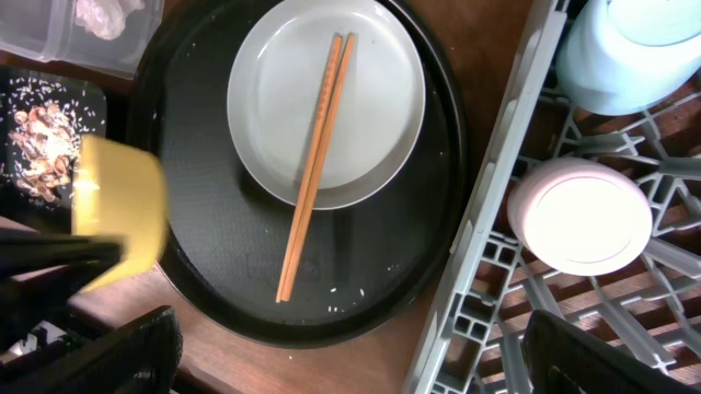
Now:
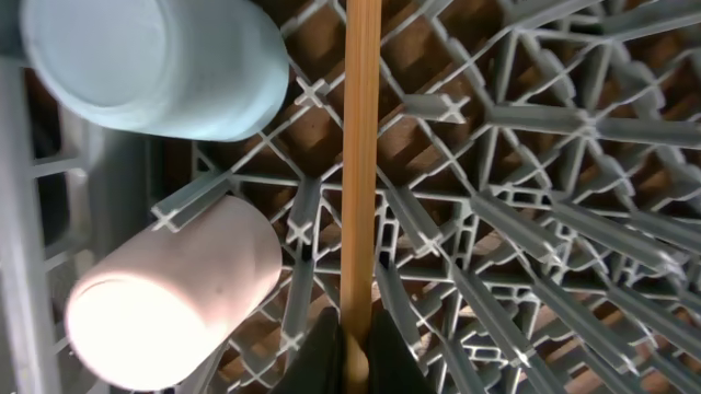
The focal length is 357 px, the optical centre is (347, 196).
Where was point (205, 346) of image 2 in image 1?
[639, 250]
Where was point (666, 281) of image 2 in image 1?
out of view
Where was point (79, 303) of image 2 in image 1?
[553, 191]
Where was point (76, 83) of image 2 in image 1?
[626, 31]
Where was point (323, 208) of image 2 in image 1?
[675, 190]
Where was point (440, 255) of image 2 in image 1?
out of view
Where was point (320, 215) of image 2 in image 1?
[671, 195]
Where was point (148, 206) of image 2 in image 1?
hidden
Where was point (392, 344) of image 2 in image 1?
on the gripper
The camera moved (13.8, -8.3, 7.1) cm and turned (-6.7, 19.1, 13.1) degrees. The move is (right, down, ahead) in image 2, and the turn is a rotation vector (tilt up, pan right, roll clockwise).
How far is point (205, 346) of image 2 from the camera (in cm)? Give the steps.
In image 1: (639, 250)
Lens distortion: small
With the camera's turn undone = (639, 250) rotated by (6.7, -19.1, -13.1) degrees = (478, 159)
Disparity in x = 478 - 205 = 273 px
Pixels from centre = 478 - 347 = 131 px
Depth = (focal length · move right - pixels from centre · move ahead) / disparity = (357 · 13.8 - 131 · 7.1) / 273 = (4926.6 - 930.1) / 273 = 3996.5 / 273 = 14.6 cm
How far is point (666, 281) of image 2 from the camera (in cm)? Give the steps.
In image 1: out of view, so can't triangulate
Depth ≈ 23.9 cm
